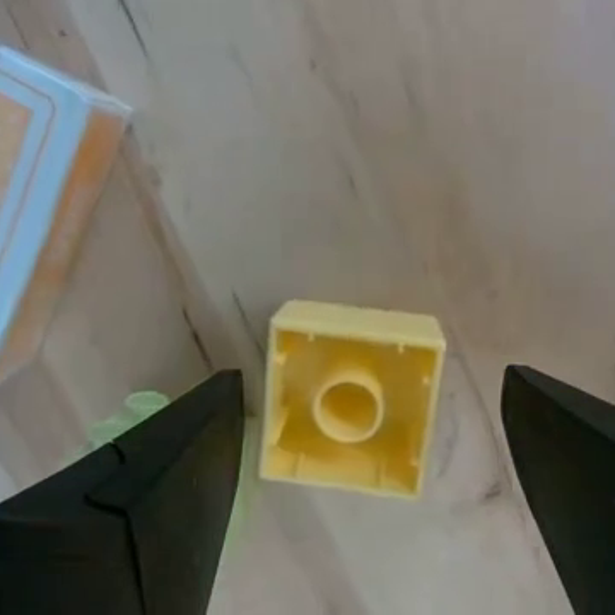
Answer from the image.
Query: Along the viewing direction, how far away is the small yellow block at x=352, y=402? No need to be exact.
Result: Approx. 4 inches.
